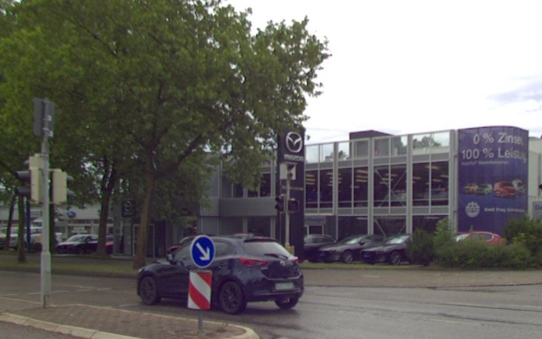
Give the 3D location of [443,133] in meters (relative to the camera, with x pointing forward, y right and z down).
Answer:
(32.44, 8.97, -1.80)

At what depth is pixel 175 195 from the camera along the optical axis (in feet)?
125

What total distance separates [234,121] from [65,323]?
13.5 meters

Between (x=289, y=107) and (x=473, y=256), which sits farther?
(x=289, y=107)

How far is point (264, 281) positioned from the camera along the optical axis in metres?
11.0

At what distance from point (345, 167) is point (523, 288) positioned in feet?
62.1

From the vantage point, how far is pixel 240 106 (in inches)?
861

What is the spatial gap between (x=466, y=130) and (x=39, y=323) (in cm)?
2593

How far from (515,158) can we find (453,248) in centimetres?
1043

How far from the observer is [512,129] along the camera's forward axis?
101 ft

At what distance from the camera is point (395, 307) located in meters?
13.0

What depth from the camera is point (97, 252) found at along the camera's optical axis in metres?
37.5

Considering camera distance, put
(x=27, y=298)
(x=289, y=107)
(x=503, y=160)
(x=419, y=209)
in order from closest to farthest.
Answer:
(x=27, y=298) → (x=289, y=107) → (x=503, y=160) → (x=419, y=209)

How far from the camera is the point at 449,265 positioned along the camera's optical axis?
2238cm

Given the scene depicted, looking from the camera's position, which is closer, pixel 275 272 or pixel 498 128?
pixel 275 272

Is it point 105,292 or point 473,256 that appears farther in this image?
point 473,256

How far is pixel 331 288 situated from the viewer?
11.1 metres

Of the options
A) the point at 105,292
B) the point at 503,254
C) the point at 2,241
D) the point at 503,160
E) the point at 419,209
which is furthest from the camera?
the point at 2,241

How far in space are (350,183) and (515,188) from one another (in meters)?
15.6

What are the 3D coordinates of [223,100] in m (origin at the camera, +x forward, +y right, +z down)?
(20.97, -1.54, -2.16)

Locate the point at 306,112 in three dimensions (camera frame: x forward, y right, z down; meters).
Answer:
(25.52, 1.45, -2.23)

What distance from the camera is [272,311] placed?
1084 cm

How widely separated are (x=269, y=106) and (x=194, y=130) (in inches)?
148
